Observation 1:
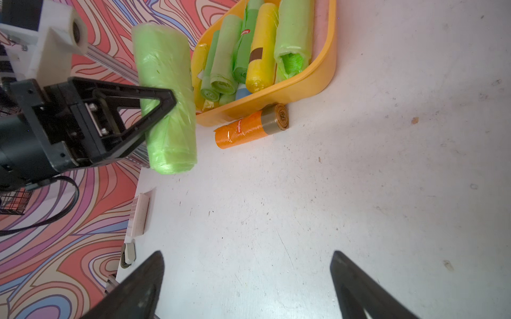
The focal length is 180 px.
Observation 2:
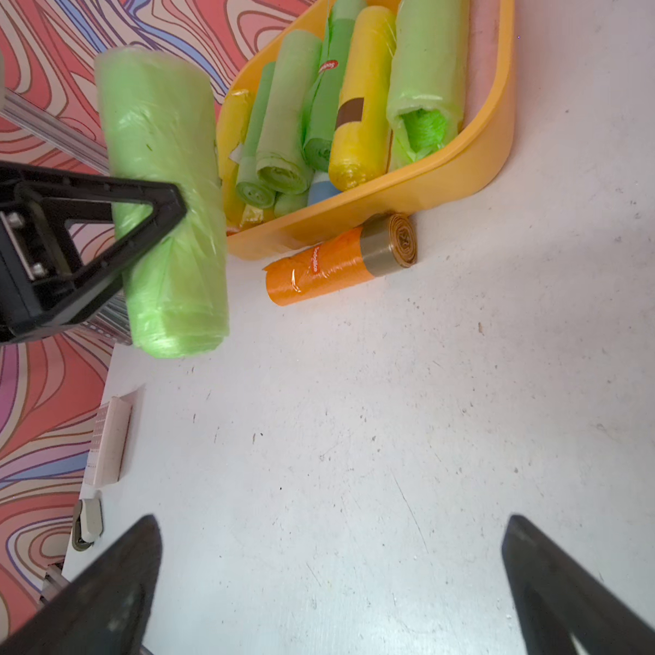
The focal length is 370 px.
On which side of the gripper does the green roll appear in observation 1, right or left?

left

